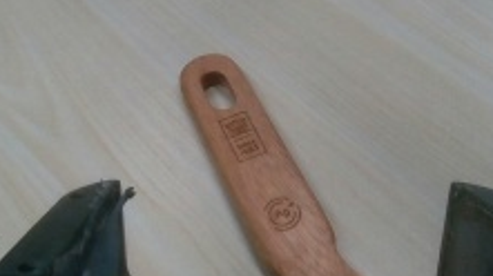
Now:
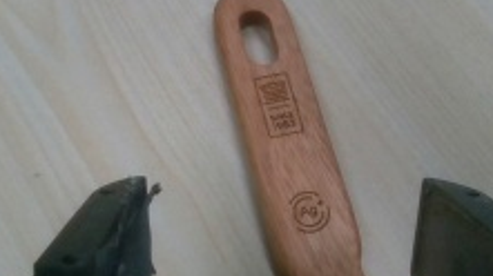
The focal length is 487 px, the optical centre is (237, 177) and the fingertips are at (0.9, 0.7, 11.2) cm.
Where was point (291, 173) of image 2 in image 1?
[262, 186]
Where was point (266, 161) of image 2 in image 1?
[239, 181]
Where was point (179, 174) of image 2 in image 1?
[167, 208]
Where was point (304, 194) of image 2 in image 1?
[276, 200]
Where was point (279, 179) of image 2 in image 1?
[253, 192]
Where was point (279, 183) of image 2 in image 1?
[253, 196]
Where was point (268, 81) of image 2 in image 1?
[231, 120]
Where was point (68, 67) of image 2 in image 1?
[66, 144]
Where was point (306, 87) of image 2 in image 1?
[263, 119]
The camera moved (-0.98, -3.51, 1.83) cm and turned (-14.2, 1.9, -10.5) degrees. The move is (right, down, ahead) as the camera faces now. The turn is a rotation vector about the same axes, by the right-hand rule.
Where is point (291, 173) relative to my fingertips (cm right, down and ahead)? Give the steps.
Match in image 1: (262, 186)
Lens distortion: small
Without the rotation = (262, 186) rotated by (14.2, -1.9, 10.5) degrees = (255, 67)
Disparity in y = 67 - 173 = -106 px
Pixels from centre = 67 - 177 = -110 px
Depth = (focal length × move down - pixels from centre × move ahead) / disparity = (487 × (-3.51) - (-110) × 1.83) / (-106) = (-1709.37 - (-201.3)) / (-106) = -1508.07 / (-106) = 14.2 cm
Right of the camera = (x - centre x) × depth / focal length = (291 - 237) × 14.2 / 487 = 1.6 cm
Down from the camera = (y - centre y) × depth / focal length = (173 - 177) × 14.2 / 487 = -0.1 cm
Offset = (right, down, depth) - fingertips = (1.6, -0.1, 14.2) - (0.9, 0.7, 11.2) = (0.7, -0.8, 3.0) cm
Is that point where the fingertips would close? no
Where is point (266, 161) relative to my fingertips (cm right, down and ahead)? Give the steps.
Match in image 1: (239, 181)
Lens distortion: small
Without the rotation = (239, 181) rotated by (14.2, -1.9, 10.5) degrees = (233, 57)
Disparity in y = 57 - 161 = -104 px
Pixels from centre = 57 - 177 = -120 px
Depth = (focal length × move down - pixels from centre × move ahead) / disparity = (487 × (-3.51) - (-120) × 1.83) / (-104) = (-1709.37 - (-219.6)) / (-104) = -1489.77 / (-104) = 14.3 cm
Right of the camera = (x - centre x) × depth / focal length = (266 - 237) × 14.3 / 487 = 0.9 cm
Down from the camera = (y - centre y) × depth / focal length = (161 - 177) × 14.3 / 487 = -0.5 cm
Offset = (right, down, depth) - fingertips = (0.9, -0.5, 14.3) - (0.9, 0.7, 11.2) = (0.0, -1.2, 3.1) cm
Is that point where the fingertips would close? no
